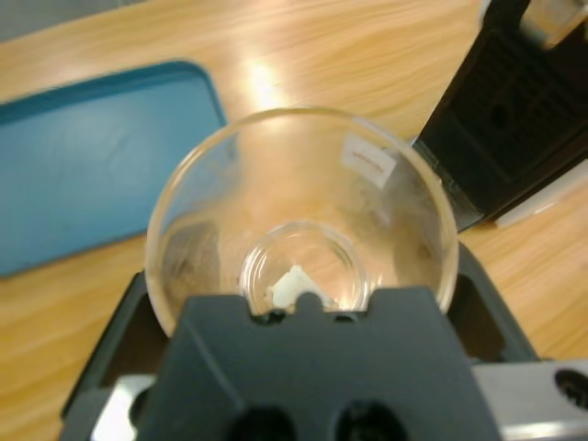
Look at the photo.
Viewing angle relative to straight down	25°
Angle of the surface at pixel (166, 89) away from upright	88°
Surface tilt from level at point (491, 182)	89°
